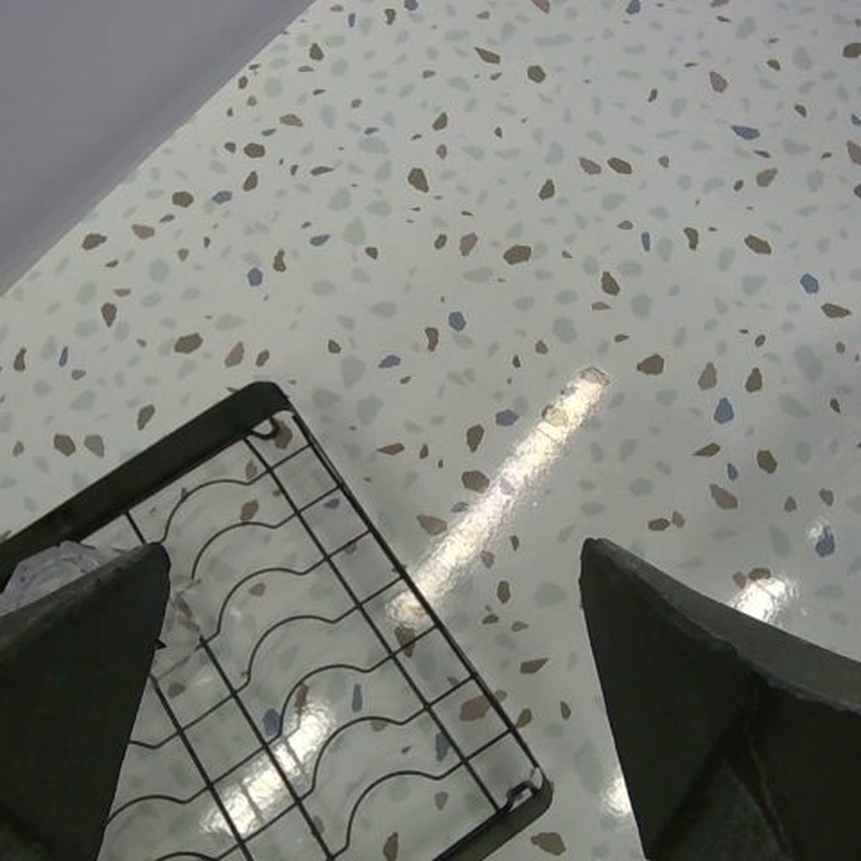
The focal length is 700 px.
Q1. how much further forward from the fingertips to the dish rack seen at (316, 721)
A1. 0.072 metres

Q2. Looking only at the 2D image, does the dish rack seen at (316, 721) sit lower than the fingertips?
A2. Yes

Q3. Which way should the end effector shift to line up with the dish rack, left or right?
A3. Left

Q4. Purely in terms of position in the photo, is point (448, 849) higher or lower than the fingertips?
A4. Lower

